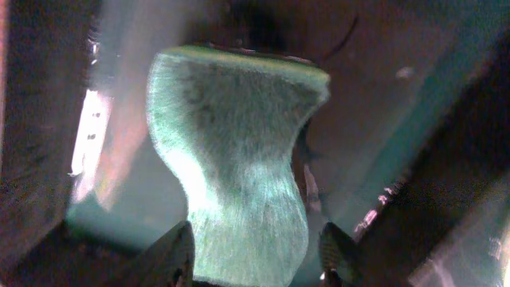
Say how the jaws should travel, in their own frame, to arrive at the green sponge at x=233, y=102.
Left by 0.8 centimetres / up by 4.3 centimetres / forward by 2.3 centimetres.

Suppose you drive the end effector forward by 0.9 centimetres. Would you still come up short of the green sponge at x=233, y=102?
Yes.

